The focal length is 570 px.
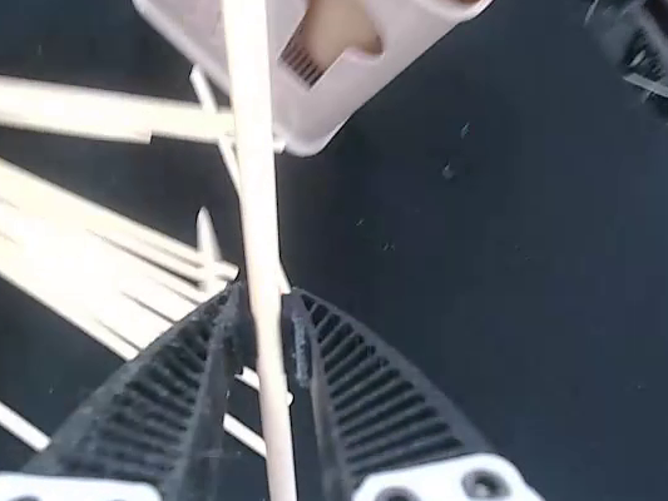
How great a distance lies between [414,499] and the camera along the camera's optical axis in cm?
7.8

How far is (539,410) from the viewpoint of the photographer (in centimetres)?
37.3

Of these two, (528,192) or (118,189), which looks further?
(528,192)

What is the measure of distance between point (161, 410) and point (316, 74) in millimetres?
209

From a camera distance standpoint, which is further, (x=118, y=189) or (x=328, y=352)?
(x=118, y=189)

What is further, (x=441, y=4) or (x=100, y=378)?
(x=100, y=378)

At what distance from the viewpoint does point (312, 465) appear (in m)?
0.314

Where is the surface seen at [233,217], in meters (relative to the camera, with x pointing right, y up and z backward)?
(-0.057, 0.019, -0.321)

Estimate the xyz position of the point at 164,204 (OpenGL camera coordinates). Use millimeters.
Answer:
(-93, 25, -308)

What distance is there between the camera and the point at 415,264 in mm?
358

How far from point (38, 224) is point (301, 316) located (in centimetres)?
21.5

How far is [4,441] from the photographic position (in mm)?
264

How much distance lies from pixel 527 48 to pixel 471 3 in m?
0.250

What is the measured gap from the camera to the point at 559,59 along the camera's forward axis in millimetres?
434

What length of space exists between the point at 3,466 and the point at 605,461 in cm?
35.3

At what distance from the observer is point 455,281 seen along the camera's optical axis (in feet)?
1.204

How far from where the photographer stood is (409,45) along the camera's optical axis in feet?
0.743

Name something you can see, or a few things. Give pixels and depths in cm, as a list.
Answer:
- single wooden chopstick (247, 124): 11.5 cm
